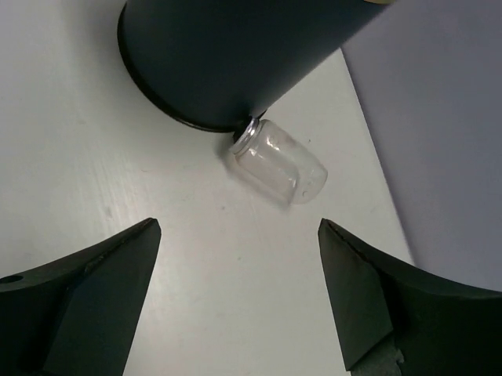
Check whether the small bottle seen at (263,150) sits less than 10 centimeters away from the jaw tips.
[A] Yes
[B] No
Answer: B
